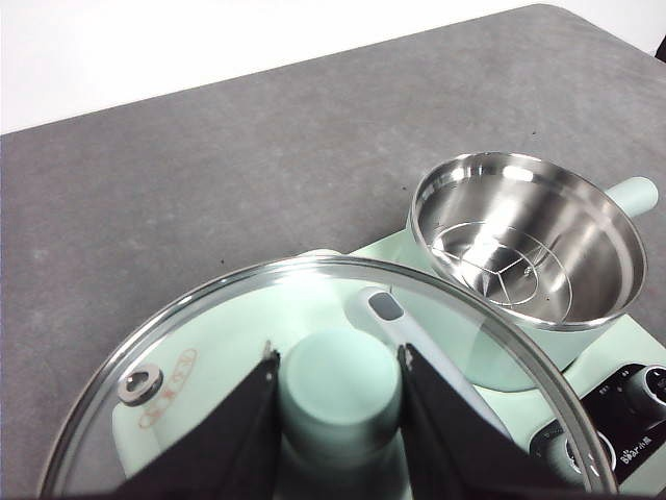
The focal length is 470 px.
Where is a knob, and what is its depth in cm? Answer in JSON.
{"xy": [646, 385], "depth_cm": 32.6}
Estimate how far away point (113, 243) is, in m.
0.46
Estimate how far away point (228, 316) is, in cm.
18.1
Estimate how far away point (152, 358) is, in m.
0.17
